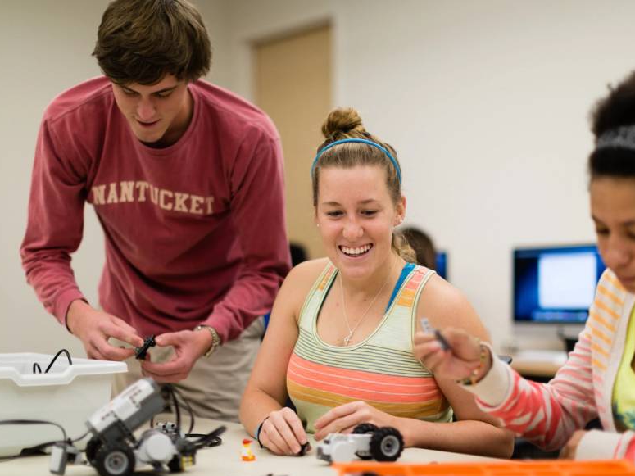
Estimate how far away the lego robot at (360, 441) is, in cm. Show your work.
Opposite edges: (317, 446), (404, 443)
True size ≈ 14.9 cm
Size in pixels = sqrt((404 - 317)^2 + (446 - 443)^2) = 87 px
Focal length ≈ 720 px
Distance = focal length * true size / size in pixels = 720 * 14.9 / 87 = 123.3 cm
